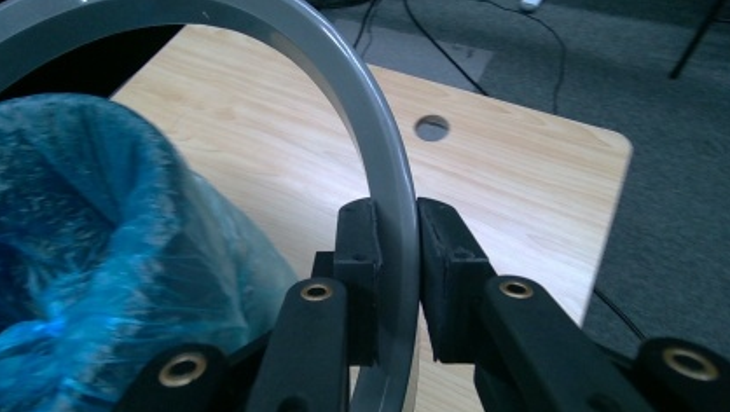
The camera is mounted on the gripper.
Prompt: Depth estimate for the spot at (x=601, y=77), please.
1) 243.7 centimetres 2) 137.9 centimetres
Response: 2

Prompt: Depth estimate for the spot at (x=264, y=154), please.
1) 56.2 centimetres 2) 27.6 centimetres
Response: 1

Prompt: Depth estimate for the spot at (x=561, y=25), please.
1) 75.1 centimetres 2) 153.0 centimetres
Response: 2

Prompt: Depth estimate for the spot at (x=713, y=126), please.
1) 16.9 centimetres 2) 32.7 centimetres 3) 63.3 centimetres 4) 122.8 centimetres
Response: 4

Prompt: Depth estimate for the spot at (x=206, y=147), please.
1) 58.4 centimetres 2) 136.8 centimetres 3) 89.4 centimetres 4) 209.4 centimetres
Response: 1

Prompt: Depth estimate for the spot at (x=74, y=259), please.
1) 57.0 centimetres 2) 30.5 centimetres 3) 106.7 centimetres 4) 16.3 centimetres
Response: 2

